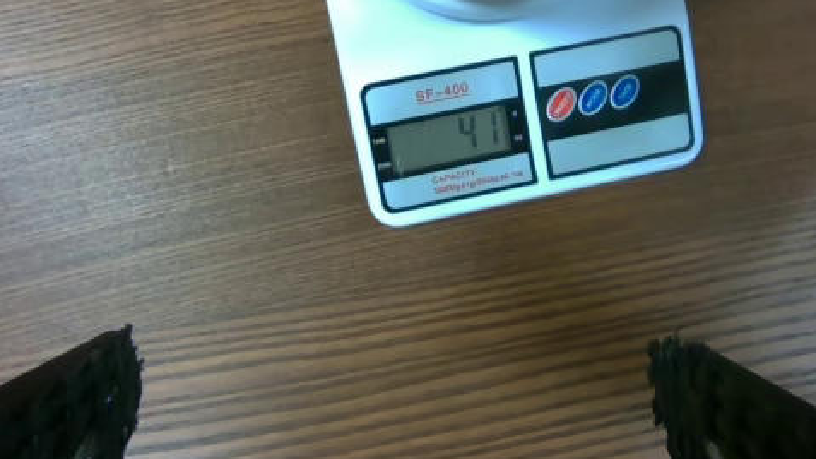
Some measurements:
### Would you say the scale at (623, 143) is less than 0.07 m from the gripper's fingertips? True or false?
False

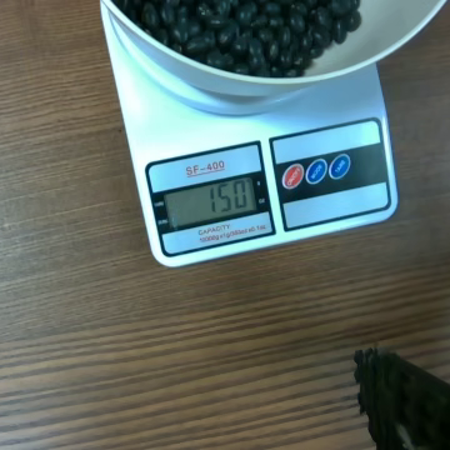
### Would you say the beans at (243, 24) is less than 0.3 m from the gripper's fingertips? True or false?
True

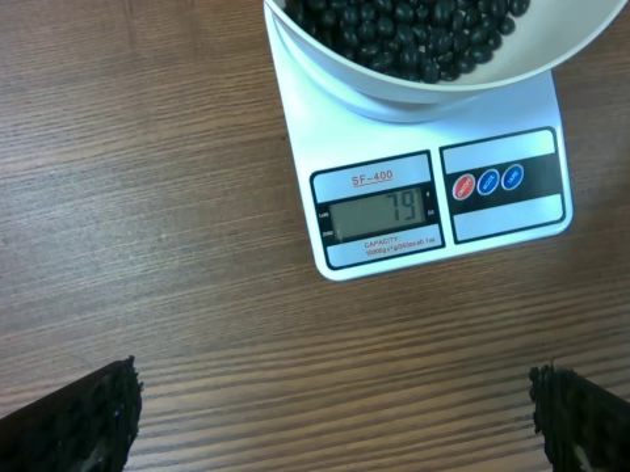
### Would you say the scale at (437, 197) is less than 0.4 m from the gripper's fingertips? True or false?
True

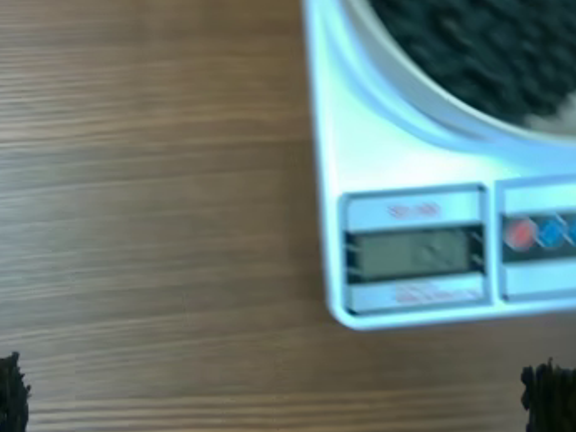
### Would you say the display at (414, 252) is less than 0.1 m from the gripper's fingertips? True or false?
False

